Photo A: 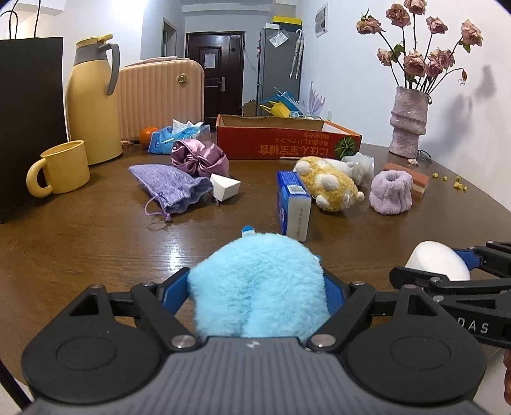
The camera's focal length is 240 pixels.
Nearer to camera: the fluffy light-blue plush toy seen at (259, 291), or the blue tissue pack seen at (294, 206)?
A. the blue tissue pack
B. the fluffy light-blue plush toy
B
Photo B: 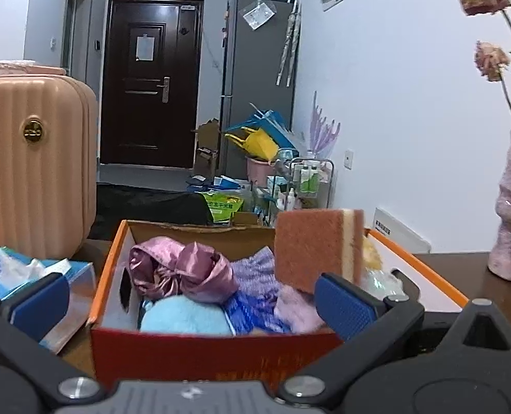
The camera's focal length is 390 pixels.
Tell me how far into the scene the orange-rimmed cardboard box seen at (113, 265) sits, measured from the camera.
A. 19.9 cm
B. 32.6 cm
B
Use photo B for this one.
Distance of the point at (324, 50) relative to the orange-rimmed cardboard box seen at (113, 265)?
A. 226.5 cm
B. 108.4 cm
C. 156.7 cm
A
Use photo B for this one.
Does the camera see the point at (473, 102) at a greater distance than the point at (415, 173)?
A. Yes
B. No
B
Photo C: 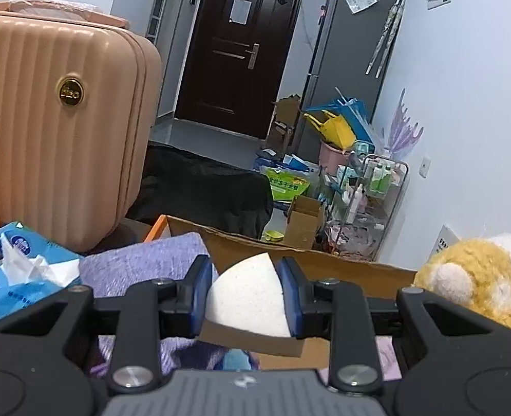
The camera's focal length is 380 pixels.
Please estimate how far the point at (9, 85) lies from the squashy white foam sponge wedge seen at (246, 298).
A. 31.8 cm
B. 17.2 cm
A
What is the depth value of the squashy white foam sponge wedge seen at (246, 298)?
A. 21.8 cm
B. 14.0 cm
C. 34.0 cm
B
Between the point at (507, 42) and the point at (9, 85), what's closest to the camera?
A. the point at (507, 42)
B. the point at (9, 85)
B
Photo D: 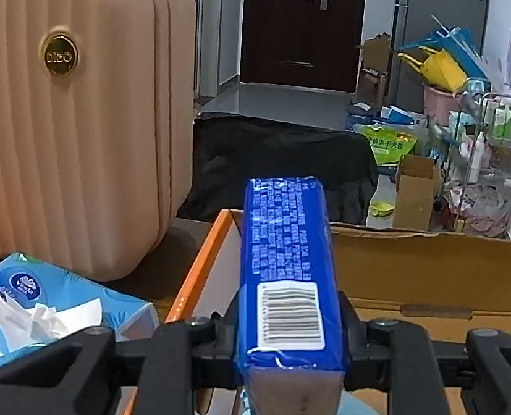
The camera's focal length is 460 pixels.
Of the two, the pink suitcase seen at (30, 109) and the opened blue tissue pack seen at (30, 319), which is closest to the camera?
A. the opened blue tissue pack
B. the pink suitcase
A
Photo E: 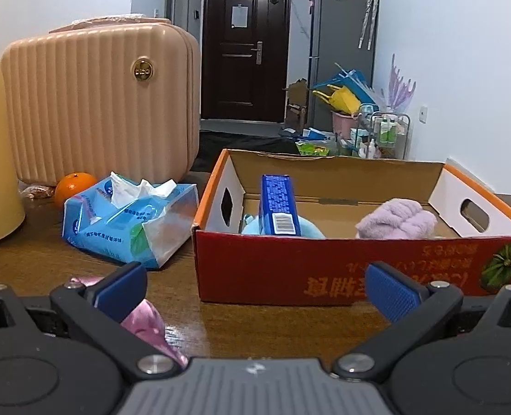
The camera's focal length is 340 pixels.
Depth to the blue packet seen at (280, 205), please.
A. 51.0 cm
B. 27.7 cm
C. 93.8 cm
B
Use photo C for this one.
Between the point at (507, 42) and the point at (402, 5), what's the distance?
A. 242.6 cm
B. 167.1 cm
B
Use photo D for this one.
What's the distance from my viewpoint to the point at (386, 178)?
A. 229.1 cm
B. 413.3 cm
A
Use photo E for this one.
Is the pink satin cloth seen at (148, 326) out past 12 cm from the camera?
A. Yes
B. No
A
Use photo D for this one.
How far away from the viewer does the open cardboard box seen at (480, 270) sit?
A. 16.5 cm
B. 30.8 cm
B
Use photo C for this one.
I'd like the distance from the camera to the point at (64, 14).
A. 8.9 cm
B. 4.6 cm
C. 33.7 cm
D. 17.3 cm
C
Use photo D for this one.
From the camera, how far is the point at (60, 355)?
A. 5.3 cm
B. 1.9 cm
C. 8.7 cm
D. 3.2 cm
C
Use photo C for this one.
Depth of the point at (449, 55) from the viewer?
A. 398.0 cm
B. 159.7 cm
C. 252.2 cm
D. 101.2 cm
B
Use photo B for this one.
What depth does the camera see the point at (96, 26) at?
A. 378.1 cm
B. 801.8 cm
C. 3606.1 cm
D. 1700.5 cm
A
